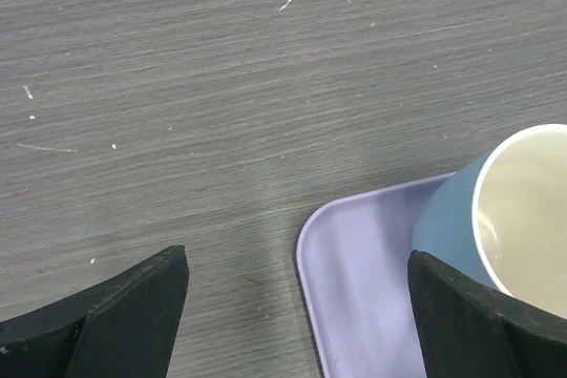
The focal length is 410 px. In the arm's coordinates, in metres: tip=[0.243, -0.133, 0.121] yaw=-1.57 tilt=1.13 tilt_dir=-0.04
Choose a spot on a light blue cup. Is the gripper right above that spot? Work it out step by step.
Light blue cup: at (537, 218)
Spot straight below the gripper: (281, 278)
Error right in the picture ≈ 0.133 m
Error up in the picture ≈ 0.029 m
Picture right, in the arm's axes = (cos(yaw), sin(yaw)) = (cos(-1.57), sin(-1.57)) = (0.001, -1.000)
Picture up, in the arm's axes = (-sin(yaw), cos(yaw)) = (1.000, 0.001)
Move = error right × picture right + error up × picture up = 0.133 × (0.001, -1.000) + 0.029 × (1.000, 0.001) = (0.029, -0.133) m
Target = tip + move = (0.243, -0.133) + (0.029, -0.133) = (0.272, -0.266) m
Distance to move = √(0.029² + (-0.133)²) = 0.136 m
Lined up (within 0.02 m)? 0.136 ≥ 0.02, so no
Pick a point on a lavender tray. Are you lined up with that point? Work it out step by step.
Lavender tray: at (352, 254)
Spot straight below the gripper: (281, 278)
Error right in the picture ≈ 0.043 m
Error up in the picture ≈ 0.015 m
Picture right, in the arm's axes = (cos(yaw), sin(yaw)) = (cos(-1.57), sin(-1.57)) = (0.001, -1.000)
Picture up, in the arm's axes = (-sin(yaw), cos(yaw)) = (1.000, 0.001)
Move = error right × picture right + error up × picture up = 0.043 × (0.001, -1.000) + 0.015 × (1.000, 0.001) = (0.015, -0.043) m
Target = tip + move = (0.243, -0.133) + (0.015, -0.043) = (0.258, -0.176) m
Distance to move = √(0.015² + (-0.043)²) = 0.046 m
Lined up (within 0.02 m)? 0.046 ≥ 0.02, so no
